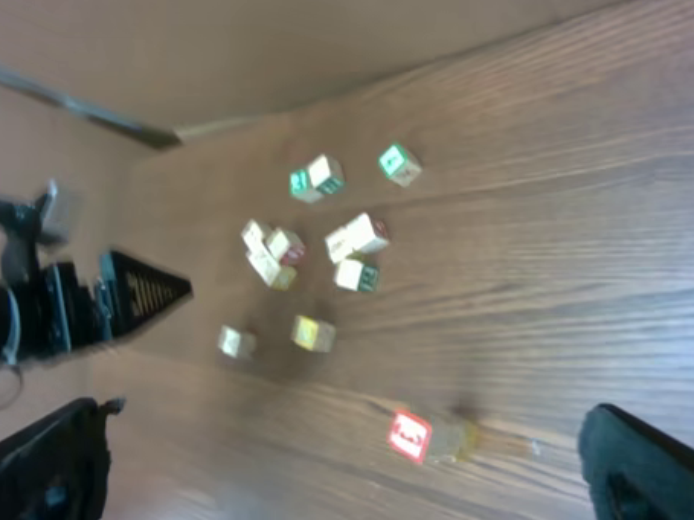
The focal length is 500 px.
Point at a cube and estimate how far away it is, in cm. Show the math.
Pixel: (400, 166)
Edge pixels: (385, 151), (413, 179)
Apparent size = sqrt((413 - 385)**2 + (179 - 151)**2) = 40 px
Physical size ~ 4.3 cm
Depth = focal length * physical size / apparent size = 500 * 4.3 / 40 = 53.8 cm
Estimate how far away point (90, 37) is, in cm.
65.8
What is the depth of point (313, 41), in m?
0.570
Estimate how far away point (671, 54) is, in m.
0.403
